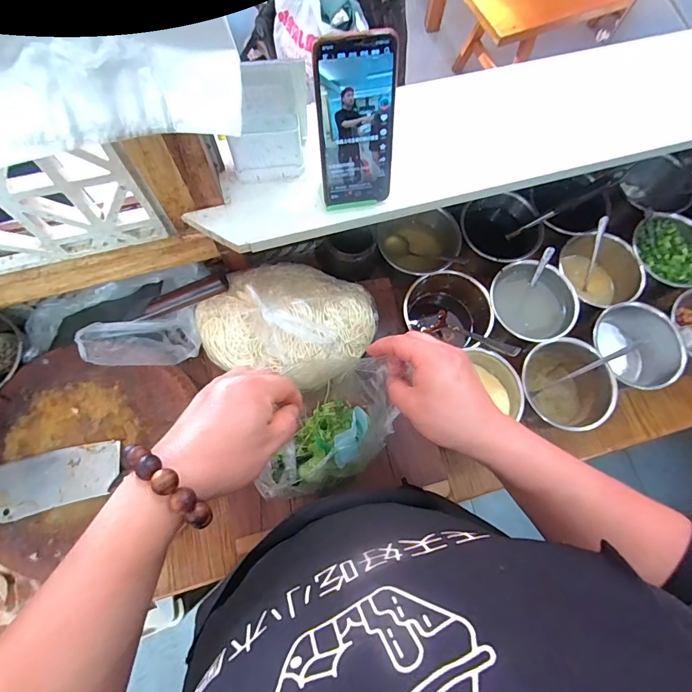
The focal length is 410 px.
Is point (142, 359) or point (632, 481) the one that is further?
point (632, 481)

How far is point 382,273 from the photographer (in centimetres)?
71.0

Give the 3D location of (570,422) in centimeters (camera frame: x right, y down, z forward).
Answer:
(35.2, 12.0, 64.4)

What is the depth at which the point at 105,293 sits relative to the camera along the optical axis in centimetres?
62.0

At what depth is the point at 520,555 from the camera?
238mm

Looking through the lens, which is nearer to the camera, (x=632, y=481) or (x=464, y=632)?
(x=464, y=632)

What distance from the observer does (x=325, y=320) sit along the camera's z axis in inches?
22.10

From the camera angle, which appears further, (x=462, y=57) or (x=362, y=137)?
(x=462, y=57)

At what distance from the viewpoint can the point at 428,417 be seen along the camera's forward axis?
1.232 feet

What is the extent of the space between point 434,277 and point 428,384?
11.65 inches

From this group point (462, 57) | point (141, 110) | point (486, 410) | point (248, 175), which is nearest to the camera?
point (141, 110)

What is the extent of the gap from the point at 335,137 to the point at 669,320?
0.57m

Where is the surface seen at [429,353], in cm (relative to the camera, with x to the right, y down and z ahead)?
(7.8, 0.7, 38.2)

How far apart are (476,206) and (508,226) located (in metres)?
0.07

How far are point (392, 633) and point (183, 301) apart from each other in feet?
1.62

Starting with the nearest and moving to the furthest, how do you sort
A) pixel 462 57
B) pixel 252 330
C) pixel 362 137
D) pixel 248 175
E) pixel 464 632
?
pixel 464 632 → pixel 362 137 → pixel 248 175 → pixel 252 330 → pixel 462 57

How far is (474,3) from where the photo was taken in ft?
4.51

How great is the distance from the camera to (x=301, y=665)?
202 millimetres

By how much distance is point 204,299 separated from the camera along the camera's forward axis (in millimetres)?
588

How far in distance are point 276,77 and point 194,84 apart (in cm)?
13.6

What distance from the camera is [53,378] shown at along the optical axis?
0.56 metres

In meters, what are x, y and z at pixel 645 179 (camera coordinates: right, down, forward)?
(0.543, -0.303, 0.745)

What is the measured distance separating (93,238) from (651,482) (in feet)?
5.50
